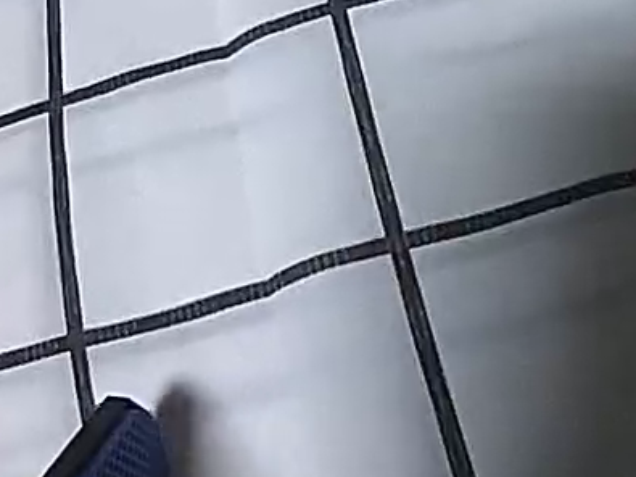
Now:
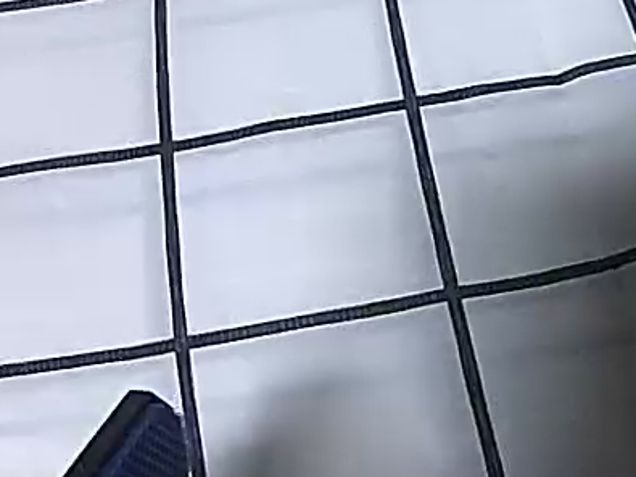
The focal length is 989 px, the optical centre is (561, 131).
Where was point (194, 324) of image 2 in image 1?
out of view
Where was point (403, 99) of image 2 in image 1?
[46, 99]
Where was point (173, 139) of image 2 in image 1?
out of view
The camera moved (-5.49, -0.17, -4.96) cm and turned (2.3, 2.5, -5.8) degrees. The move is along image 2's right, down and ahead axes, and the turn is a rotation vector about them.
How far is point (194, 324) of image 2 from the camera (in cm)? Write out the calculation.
Match in image 1: out of view, so can't triangulate
Estimated depth ≈ 15.7 cm
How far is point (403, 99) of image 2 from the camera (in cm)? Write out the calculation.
Match in image 1: (46, 99)
Lens distortion: too large to triangulate
Estimated depth ≈ 18.3 cm
